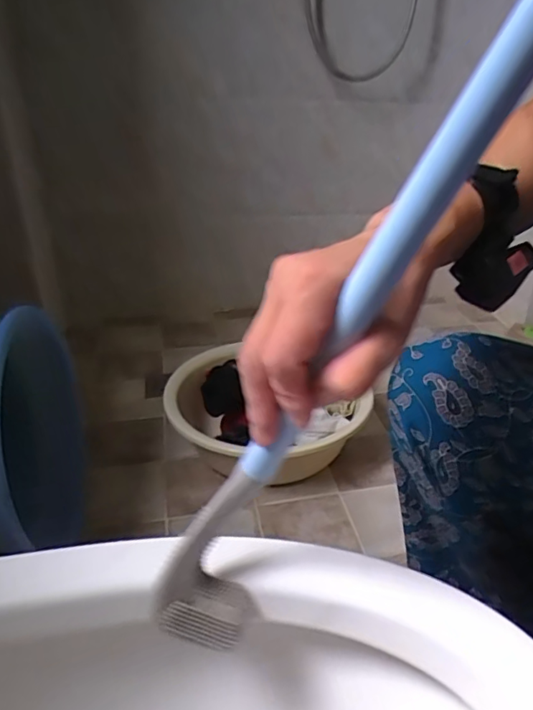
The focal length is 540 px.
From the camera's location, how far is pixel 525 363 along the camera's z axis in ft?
1.350

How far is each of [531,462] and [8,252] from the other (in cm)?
127.5

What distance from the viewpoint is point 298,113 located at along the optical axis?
4.615 feet

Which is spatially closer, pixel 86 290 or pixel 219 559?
pixel 219 559

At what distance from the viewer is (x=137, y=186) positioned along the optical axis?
53.90 inches

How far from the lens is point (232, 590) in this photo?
34.6 cm

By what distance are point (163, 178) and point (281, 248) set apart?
541 mm

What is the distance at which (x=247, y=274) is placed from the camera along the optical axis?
1.800 metres

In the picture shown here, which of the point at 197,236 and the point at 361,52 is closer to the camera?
the point at 361,52

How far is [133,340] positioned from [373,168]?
947mm

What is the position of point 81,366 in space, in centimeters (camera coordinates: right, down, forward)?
(-44.4, 2.6, 133.7)

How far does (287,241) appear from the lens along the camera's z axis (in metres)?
1.774

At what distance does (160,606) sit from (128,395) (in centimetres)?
96.5

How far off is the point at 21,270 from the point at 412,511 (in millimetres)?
1215

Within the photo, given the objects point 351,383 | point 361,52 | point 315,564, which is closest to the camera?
point 351,383

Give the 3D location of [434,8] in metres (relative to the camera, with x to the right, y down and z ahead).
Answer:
(0.441, -0.913, 1.376)

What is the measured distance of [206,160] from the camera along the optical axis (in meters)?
1.338

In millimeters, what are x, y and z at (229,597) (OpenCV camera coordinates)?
(-23, 151, 342)

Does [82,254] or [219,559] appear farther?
[82,254]

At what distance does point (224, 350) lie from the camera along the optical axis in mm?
1141

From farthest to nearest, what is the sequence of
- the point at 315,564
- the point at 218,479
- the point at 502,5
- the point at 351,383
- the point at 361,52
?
the point at 502,5 > the point at 361,52 > the point at 218,479 > the point at 315,564 > the point at 351,383

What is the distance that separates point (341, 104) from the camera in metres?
1.390

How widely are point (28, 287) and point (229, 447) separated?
0.868 metres
